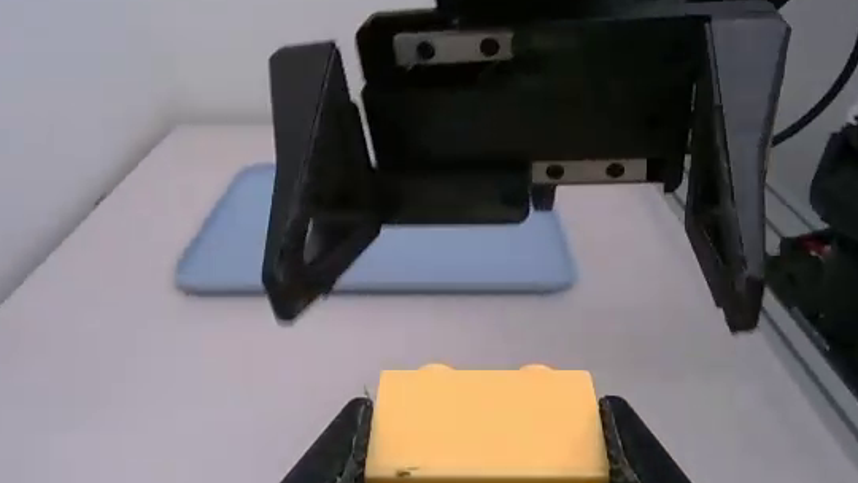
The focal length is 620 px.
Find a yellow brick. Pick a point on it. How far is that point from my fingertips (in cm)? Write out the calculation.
Where the fingertips would meet: at (472, 436), depth ≈ 9.5 cm
Yellow brick: at (485, 475), depth ≈ 7.7 cm
Ahead = object depth - fingertip depth = 7.7 - 9.5 = -1.8 cm
Right of the fingertips ≈ 0.1 cm
Down from the fingertips ≈ -0.1 cm
Straight-line distance = sqrt(ahead^2 + right^2 + down^2) = sqrt((-1.8)^2 + 0.1^2 + (-0.1)^2) = 1.8 cm
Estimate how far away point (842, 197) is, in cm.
41.7
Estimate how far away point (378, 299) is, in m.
0.564
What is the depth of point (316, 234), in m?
0.166
